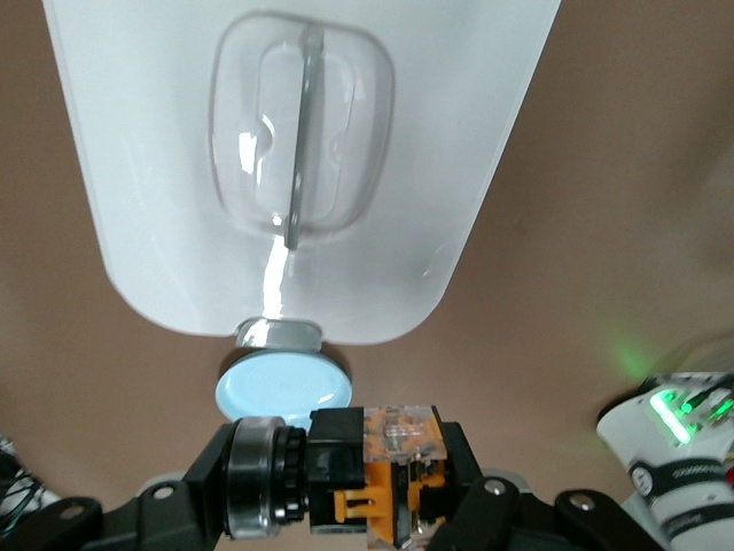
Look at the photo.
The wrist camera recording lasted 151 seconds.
I need to know if pixel (244,313) is closer than 20 cm to the camera. Write 1 for yes and 0 for no. 0
distance camera the spot located at (368,468)
Answer in a sentence. It's about 12.2 cm away.
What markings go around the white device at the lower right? It has dark bands around it.
Can you tell how far the spot located at (298,172) is from the camera? Answer in a sentence. I'd estimate 25.8 cm.
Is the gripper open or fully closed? It is not fully closed, as its black fingers are apart with a part between them.
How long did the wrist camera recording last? The recording lasted 151 seconds.
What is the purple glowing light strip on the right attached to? The glowing strip is green, not purple, and it is on a white device.
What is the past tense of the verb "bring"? Brought
